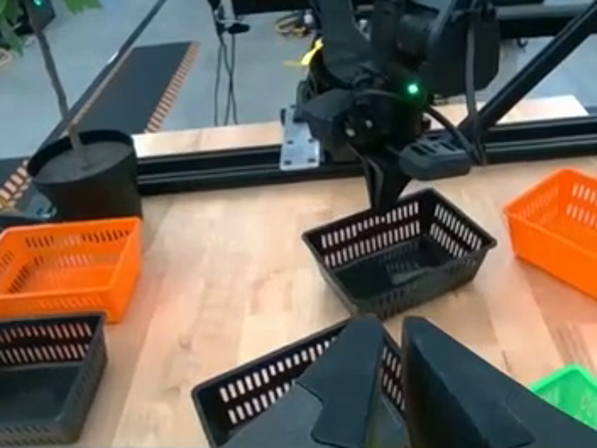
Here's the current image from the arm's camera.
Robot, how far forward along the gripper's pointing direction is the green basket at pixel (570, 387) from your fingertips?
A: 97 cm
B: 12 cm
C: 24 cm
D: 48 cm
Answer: C: 24 cm
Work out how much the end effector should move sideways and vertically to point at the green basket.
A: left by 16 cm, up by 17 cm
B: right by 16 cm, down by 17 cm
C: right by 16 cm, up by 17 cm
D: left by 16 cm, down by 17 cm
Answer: B: right by 16 cm, down by 17 cm
